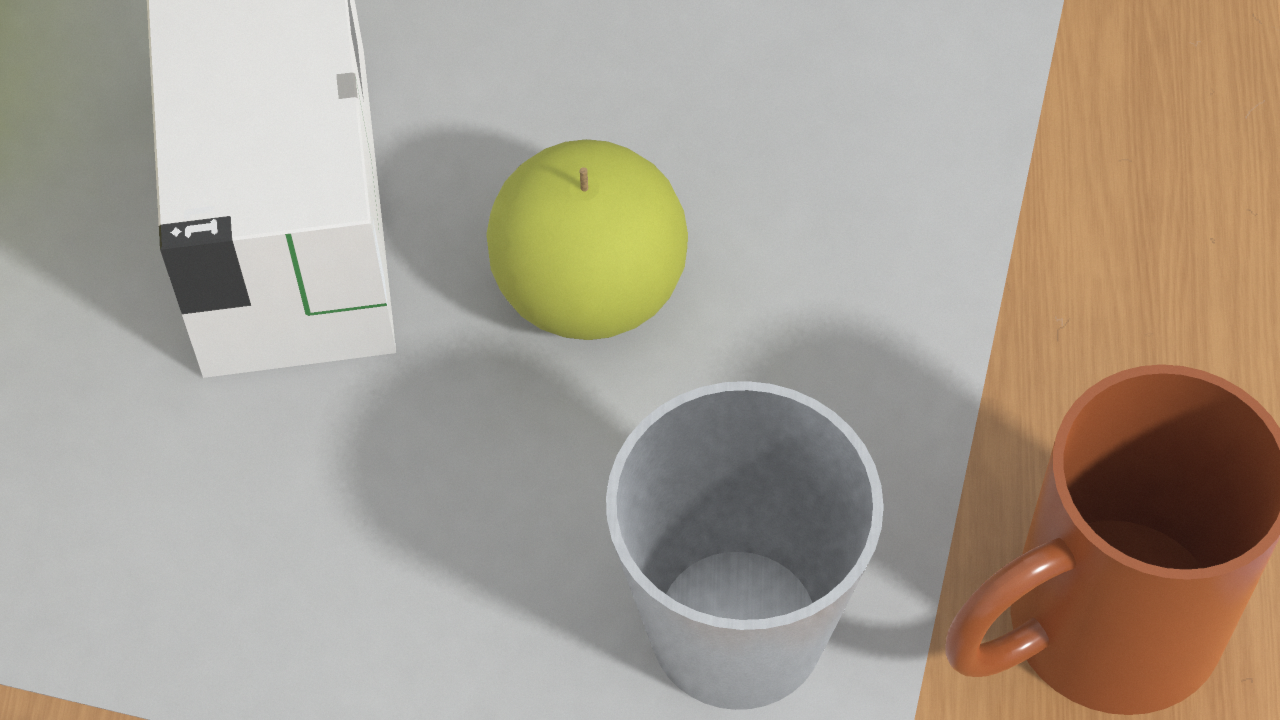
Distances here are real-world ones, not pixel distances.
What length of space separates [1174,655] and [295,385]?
30.4 centimetres

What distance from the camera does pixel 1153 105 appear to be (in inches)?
34.70

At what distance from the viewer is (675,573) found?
78.3 centimetres

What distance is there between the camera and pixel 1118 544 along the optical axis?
31.11 inches

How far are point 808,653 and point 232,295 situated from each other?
0.22m

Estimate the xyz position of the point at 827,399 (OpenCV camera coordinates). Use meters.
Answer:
(0.063, 0.013, 0.822)

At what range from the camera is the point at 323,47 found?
79.5 cm

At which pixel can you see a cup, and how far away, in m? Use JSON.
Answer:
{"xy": [742, 535], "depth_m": 0.782}

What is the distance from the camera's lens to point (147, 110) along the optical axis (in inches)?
34.84

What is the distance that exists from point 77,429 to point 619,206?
0.651 ft

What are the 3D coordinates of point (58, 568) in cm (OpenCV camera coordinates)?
(-18.9, 6.8, 79.4)

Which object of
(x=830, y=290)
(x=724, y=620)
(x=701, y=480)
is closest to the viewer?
(x=724, y=620)

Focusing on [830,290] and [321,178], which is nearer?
[321,178]

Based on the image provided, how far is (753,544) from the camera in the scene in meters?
0.79

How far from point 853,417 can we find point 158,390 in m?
0.23

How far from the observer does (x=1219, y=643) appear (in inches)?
28.99

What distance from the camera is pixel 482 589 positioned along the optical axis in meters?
0.79

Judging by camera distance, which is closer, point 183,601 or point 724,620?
point 724,620

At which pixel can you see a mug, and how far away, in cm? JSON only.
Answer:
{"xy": [1155, 503], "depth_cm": 77.9}
